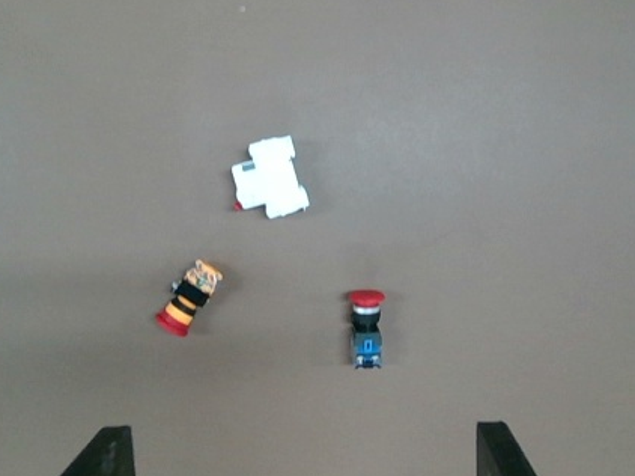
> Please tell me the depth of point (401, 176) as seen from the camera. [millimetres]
About 630mm from the camera.
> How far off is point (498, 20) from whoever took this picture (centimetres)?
Close to 61.9cm.
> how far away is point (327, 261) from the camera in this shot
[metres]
0.634m or so.
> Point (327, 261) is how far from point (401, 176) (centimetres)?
I get 12.2cm.
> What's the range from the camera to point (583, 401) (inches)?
25.9in.
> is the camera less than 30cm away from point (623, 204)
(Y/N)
N.
